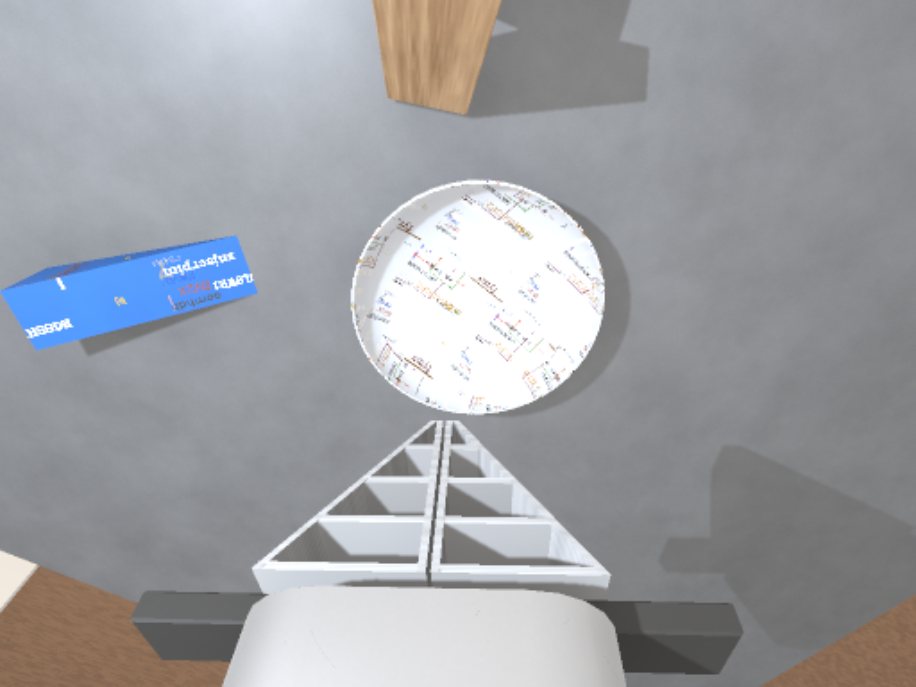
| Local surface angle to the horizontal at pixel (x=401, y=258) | 28° |
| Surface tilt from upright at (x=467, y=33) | 21° |
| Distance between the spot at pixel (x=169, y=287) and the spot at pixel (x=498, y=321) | 22 cm |
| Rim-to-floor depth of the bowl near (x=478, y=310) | 4 cm |
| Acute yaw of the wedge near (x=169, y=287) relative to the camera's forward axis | 82° |
